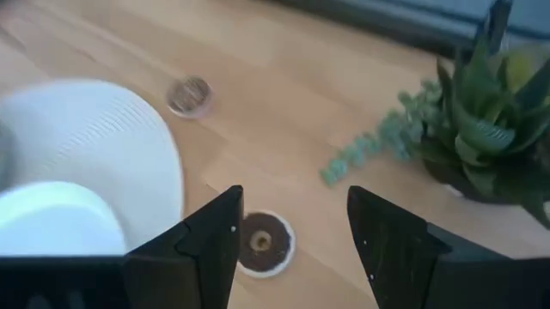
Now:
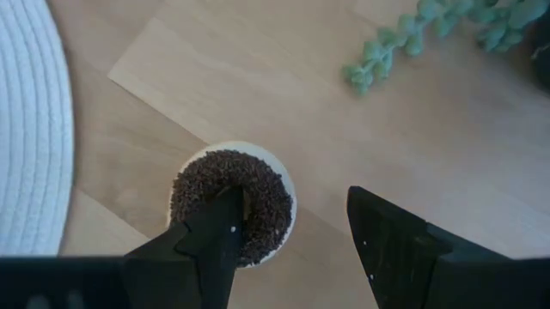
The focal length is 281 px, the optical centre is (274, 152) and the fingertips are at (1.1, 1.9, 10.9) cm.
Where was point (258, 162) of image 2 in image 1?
[272, 217]
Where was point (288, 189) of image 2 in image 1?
[289, 231]
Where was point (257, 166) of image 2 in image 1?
[271, 219]
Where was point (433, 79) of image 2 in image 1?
[370, 178]
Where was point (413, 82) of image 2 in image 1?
[359, 180]
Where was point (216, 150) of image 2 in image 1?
[252, 212]
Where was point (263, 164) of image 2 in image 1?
[275, 218]
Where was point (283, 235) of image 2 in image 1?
[286, 255]
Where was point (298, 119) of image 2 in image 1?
[295, 198]
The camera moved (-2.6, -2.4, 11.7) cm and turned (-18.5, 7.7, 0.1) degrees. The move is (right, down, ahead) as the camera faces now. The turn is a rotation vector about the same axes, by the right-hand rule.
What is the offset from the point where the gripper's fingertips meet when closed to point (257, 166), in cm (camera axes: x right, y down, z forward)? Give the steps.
In image 1: (271, 219)
Lens distortion: small
Without the rotation = (271, 219) rotated by (18.5, -7.7, -0.1) degrees = (233, 127)
Shift in y = 127 - 166 = -39 px
Pixels from centre = 127 - 152 = -25 px
Depth = (focal length * move down - pixels from centre * move ahead) / shift = (281 * (-2.4) - (-25) * 11.7) / (-39) = (-674.4 - (-292.5)) / (-39) = -381.9 / (-39) = 9.8 cm
Right of the camera = (x - centre x) * depth / focal length = (257 - 274) * 9.8 / 281 = -0.6 cm
Down from the camera = (y - centre y) * depth / focal length = (166 - 152) * 9.8 / 281 = 0.5 cm
From the fingertips = (right, down, depth) - fingertips = (-0.6, 0.5, 9.8) - (1.1, 1.9, 10.9) = (-1.7, -1.4, -1.1) cm
If I closed now, would that point be between the fingertips? maybe
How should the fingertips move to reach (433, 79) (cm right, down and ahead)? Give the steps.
In image 1: (370, 178)
Lens distortion: small
Without the rotation = (370, 178) rotated by (18.5, -7.7, -0.1) degrees = (331, 86)
Shift in x = 331 - 433 = -102 px
Pixels from centre = 331 - 274 = 57 px
Depth = (focal length * move right - pixels from centre * move ahead) / shift = (281 * (-2.6) - 57 * 11.7) / (-102) = (-730.6 - 666.9) / (-102) = -1397.5 / (-102) = 13.7 cm
Right of the camera ~ 7.9 cm
Down from the camera ~ -3.6 cm
From the fingertips = (right, down, depth) - fingertips = (7.9, -3.6, 13.7) - (1.1, 1.9, 10.9) = (6.8, -5.5, 2.8) cm
If I closed now, would that point be between the fingertips? no
